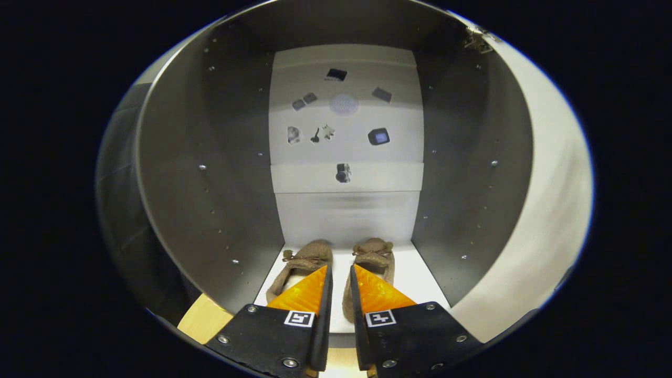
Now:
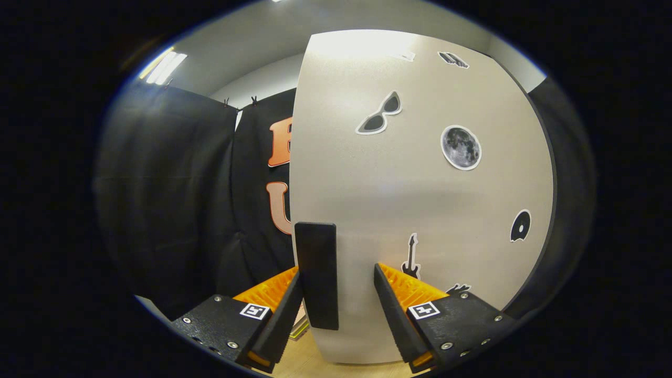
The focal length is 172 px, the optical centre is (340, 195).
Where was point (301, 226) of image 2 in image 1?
moved
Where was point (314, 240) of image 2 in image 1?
moved
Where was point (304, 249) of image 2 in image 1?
moved
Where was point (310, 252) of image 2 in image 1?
moved
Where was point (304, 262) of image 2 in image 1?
moved
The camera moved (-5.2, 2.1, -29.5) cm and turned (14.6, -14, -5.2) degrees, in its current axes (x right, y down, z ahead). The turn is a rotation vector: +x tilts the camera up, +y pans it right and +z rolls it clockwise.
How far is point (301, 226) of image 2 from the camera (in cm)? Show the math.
In image 1: it moved, so can't triangulate
Depth ~ 11.9 cm
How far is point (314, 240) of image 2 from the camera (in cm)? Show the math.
In image 1: it moved, so can't triangulate
Depth ~ 11.9 cm
